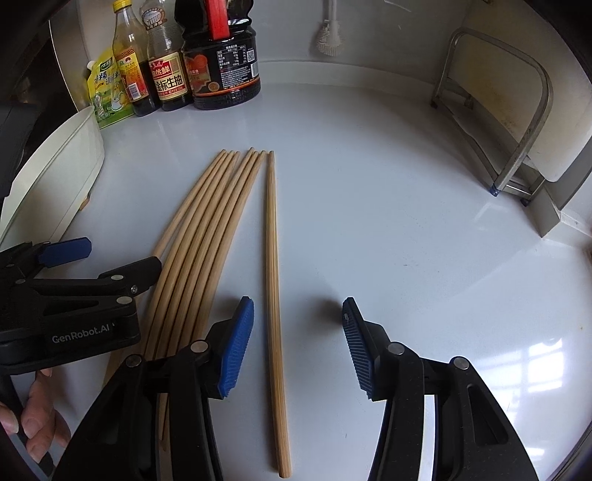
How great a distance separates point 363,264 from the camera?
141 mm

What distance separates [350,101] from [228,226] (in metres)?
0.249

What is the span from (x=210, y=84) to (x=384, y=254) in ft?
0.928

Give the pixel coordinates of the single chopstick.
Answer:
[273,296]

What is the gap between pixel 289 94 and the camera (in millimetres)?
268

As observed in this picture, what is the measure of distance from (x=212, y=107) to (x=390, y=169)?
0.241 metres

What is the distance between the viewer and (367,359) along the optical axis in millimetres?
74

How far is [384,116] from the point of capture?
0.786 ft

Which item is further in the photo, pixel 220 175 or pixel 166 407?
pixel 220 175

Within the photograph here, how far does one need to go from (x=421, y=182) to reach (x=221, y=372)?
0.207 m

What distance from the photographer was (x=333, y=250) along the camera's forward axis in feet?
0.479

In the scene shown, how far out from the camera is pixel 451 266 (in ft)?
0.456

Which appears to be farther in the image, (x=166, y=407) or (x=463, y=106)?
(x=463, y=106)

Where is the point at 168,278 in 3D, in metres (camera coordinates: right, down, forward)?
(-0.084, 0.017, 0.131)

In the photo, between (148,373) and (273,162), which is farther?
(273,162)

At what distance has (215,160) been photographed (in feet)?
0.619

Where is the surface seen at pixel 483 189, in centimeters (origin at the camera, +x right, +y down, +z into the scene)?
(20.4, -6.9, 18.2)

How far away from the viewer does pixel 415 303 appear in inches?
5.02
